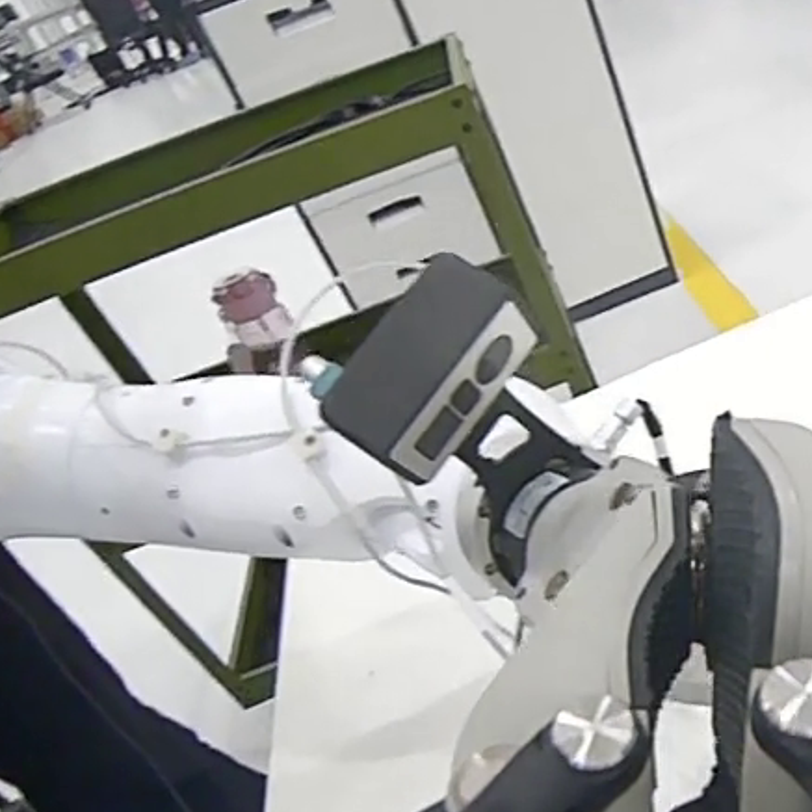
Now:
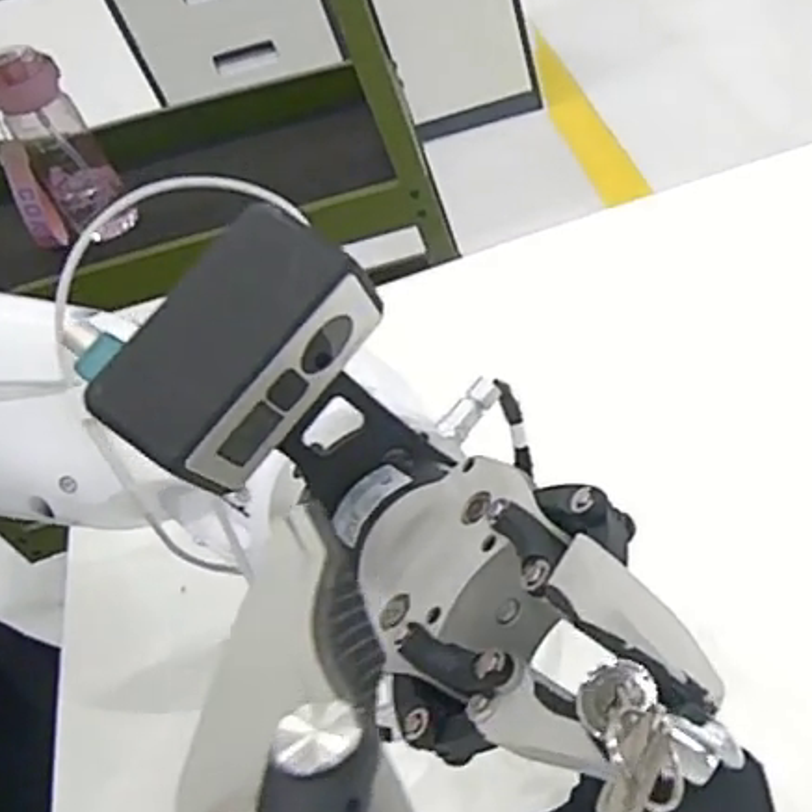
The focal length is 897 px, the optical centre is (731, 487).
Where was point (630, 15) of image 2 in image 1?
[753, 192]
